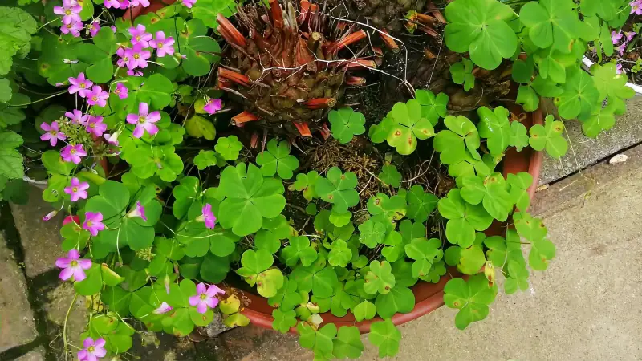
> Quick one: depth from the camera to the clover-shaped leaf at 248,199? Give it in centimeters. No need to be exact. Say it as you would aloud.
forty-one centimetres
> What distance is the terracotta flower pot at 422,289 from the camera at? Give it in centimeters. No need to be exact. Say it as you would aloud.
forty-six centimetres
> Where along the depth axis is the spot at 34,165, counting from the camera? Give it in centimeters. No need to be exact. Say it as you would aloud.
forty-six centimetres
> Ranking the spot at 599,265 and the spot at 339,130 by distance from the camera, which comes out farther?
the spot at 599,265
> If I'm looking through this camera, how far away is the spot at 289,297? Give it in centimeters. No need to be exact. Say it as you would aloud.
forty-three centimetres
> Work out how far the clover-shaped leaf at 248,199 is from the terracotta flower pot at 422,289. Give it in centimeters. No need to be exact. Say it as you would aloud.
fourteen centimetres
